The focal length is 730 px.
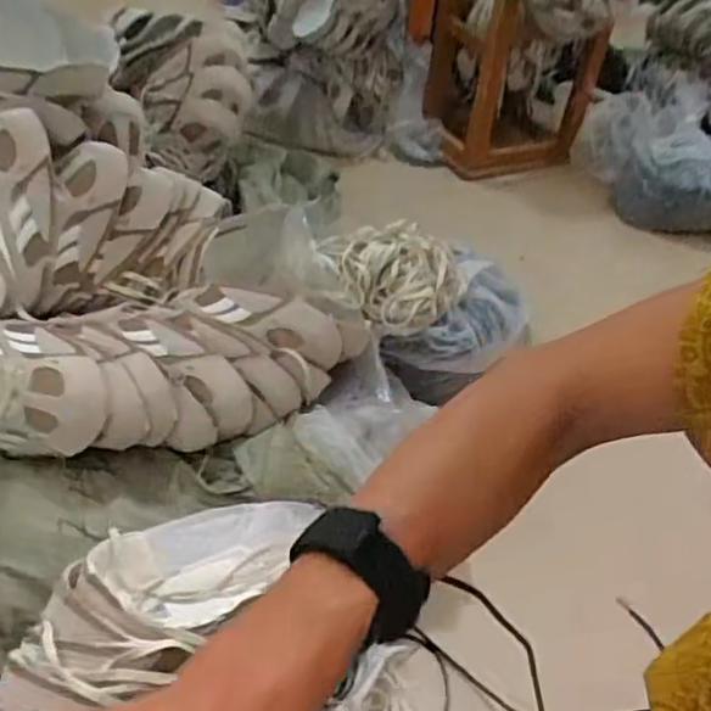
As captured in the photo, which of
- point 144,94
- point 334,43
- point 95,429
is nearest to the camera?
point 95,429

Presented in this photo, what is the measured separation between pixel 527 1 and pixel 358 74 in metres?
0.381

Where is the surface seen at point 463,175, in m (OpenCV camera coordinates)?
(0.232, -0.387, 1.568)

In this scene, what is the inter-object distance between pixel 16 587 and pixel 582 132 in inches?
58.41

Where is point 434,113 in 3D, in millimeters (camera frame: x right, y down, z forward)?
(194, -597, 1801)

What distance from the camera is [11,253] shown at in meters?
0.800

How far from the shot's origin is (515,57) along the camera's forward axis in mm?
1637

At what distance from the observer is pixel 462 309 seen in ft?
3.089

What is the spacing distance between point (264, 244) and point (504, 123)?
1026mm

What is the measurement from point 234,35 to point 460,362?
2.304 feet

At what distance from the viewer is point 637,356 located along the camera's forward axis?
0.337 metres

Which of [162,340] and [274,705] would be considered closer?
[274,705]

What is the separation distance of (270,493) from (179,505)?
0.318ft

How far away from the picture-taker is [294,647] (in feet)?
0.911

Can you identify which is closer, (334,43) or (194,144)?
(194,144)

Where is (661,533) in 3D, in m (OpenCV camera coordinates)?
(0.341, 0.199, 0.811)

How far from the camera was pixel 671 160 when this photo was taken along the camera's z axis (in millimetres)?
1480

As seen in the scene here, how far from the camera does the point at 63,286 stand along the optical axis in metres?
0.854

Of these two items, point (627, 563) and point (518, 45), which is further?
point (518, 45)

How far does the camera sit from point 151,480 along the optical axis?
775mm

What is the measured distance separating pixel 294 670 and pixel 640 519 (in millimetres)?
642

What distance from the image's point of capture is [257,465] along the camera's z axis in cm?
75.0

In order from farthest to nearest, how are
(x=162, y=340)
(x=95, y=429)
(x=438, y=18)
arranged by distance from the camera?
(x=438, y=18) → (x=162, y=340) → (x=95, y=429)
